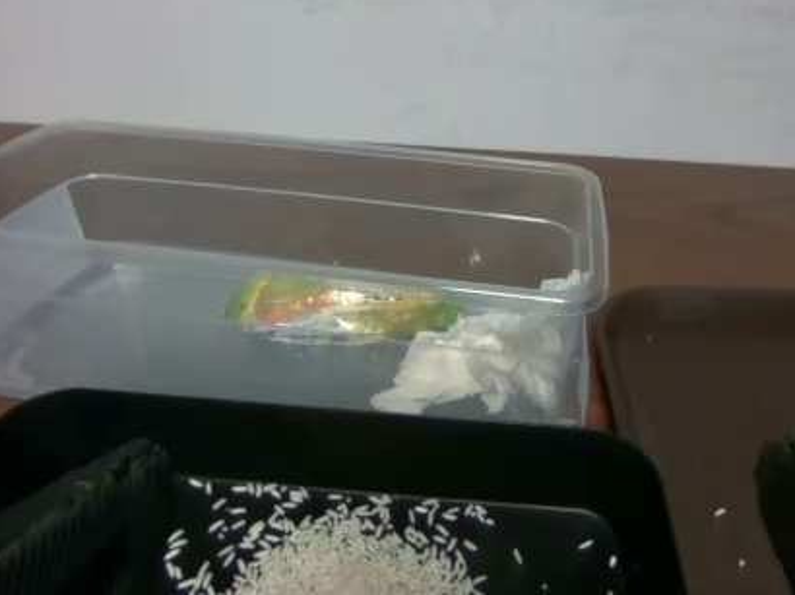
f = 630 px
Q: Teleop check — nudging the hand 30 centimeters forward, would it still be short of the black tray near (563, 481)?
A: No.
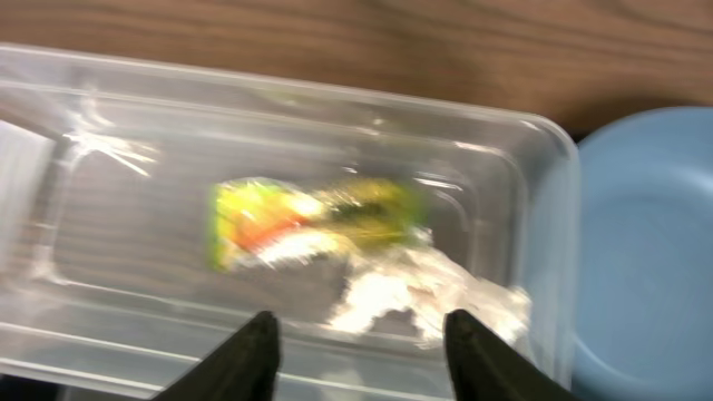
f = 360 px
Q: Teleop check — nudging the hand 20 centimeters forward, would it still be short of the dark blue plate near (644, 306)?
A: No.
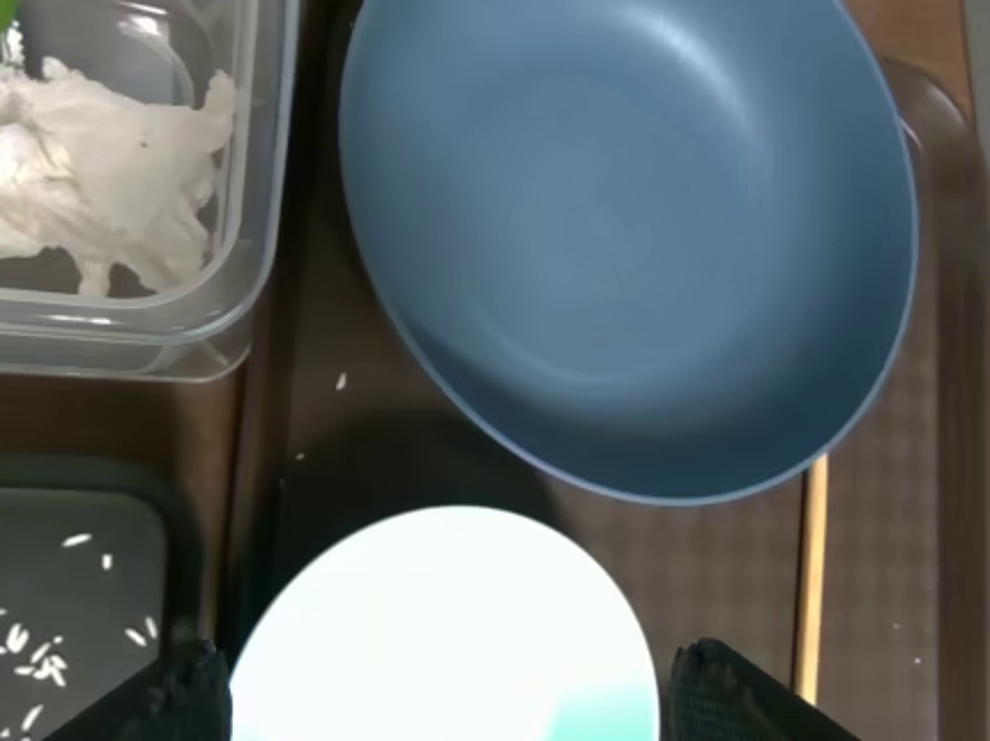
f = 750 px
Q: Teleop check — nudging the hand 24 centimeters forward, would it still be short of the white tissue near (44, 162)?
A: No.
